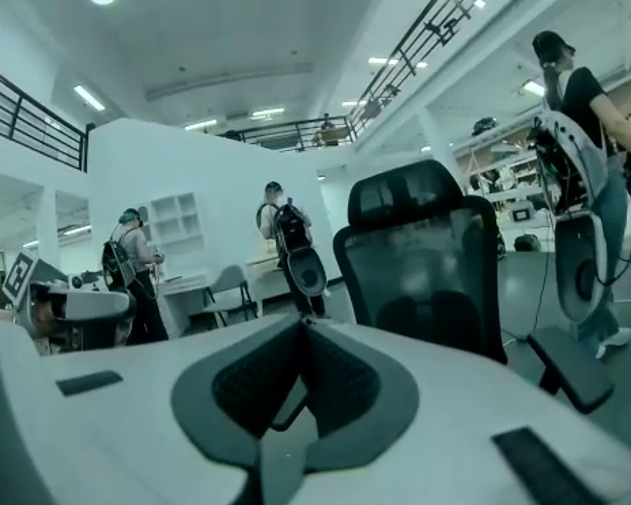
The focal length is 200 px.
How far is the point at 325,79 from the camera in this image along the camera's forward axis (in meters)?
4.756

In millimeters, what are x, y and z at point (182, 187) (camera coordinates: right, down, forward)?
(-1955, -901, 2569)

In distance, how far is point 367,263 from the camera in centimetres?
69.1

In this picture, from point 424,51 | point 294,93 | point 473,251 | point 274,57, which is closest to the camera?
point 473,251

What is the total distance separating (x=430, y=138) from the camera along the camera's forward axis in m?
2.645

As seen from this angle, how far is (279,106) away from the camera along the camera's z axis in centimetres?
652.4

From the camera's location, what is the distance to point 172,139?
248.2cm

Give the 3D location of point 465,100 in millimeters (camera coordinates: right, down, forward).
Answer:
(2839, -2606, 2666)

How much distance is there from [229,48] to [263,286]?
578.6 centimetres

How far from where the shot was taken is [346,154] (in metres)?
4.767

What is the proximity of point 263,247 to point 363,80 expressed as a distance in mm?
6821

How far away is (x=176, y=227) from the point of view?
2561mm

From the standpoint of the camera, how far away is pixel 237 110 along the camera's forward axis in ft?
19.916

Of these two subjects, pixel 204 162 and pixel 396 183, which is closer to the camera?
pixel 396 183

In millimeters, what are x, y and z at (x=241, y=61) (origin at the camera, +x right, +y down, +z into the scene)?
(-2020, -5184, 3956)

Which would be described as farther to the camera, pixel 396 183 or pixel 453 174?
pixel 453 174

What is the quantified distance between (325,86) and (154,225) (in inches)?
232.91

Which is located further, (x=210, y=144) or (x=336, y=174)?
(x=336, y=174)

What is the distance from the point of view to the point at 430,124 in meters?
2.526

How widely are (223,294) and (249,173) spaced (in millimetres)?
1761

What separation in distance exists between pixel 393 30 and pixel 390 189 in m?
6.470

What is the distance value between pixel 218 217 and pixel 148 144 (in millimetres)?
1748

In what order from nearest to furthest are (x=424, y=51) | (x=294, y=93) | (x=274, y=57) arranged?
1. (x=424, y=51)
2. (x=274, y=57)
3. (x=294, y=93)
